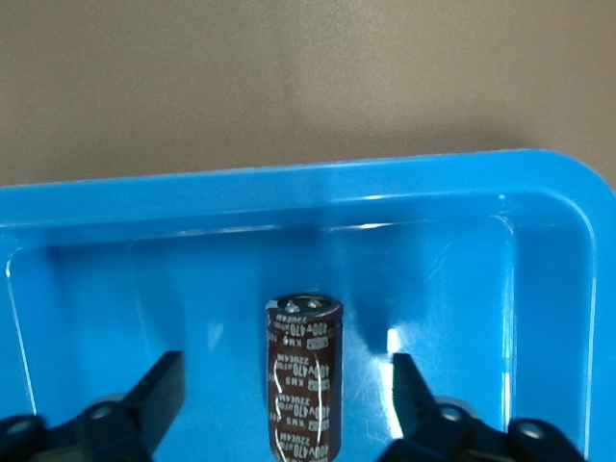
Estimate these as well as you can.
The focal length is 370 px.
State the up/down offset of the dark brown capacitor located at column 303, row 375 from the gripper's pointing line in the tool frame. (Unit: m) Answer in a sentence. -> On the wrist cam picture, the dark brown capacitor located at column 303, row 375 is away from where the fingers aim, vertically, by 0.014 m up.
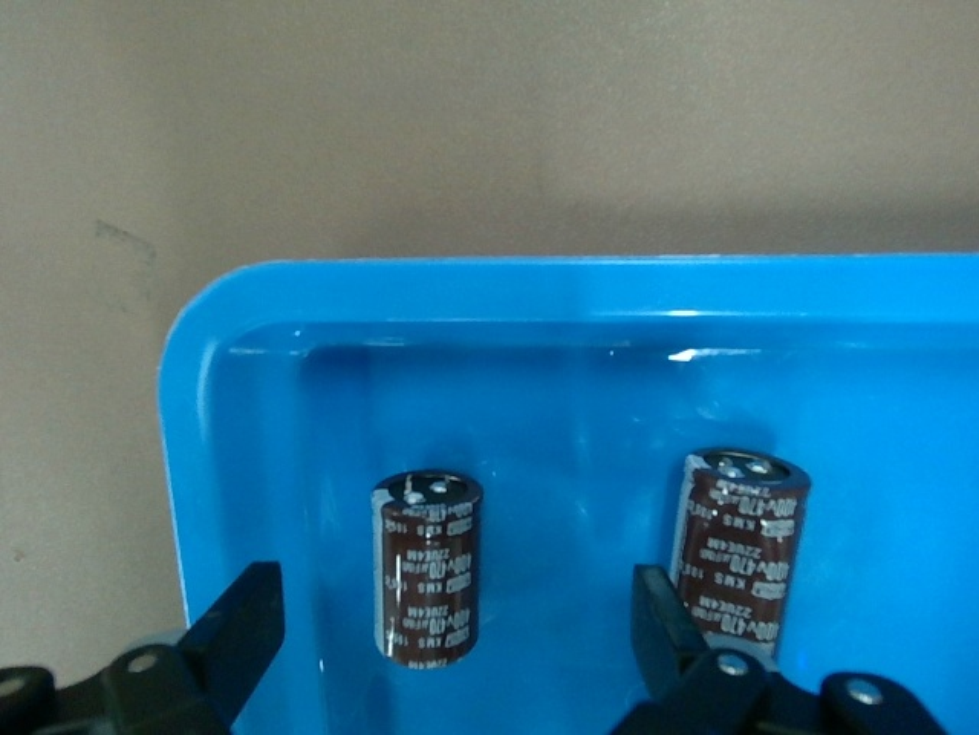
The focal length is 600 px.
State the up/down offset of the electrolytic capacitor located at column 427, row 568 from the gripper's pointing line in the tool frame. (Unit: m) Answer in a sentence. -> On the wrist cam picture, the electrolytic capacitor located at column 427, row 568 is away from where the fingers aim, vertically, by 0.014 m up.
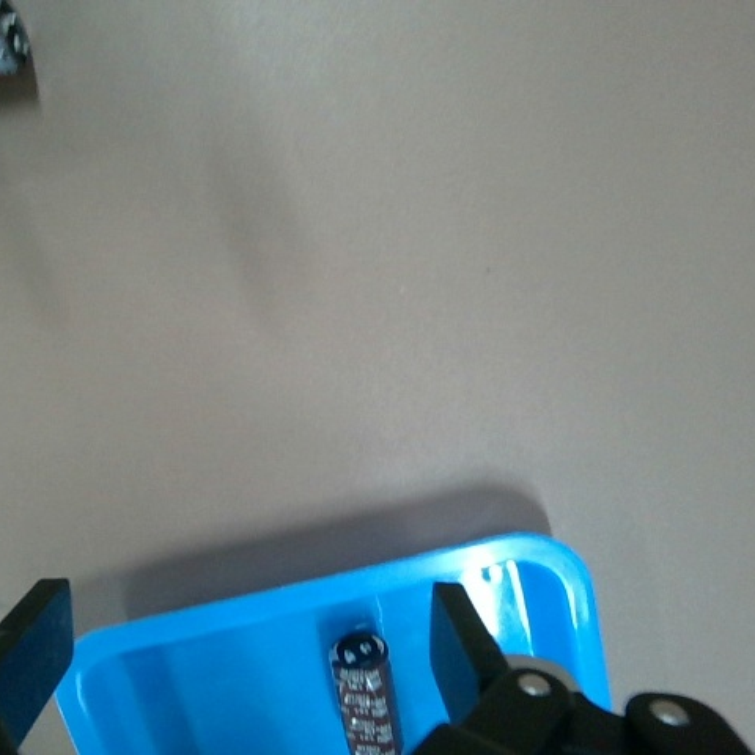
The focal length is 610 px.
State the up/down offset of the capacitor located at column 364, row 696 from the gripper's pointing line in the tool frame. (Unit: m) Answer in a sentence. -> On the wrist cam picture, the capacitor located at column 364, row 696 is away from where the fingers aim, vertically, by 0.101 m down.
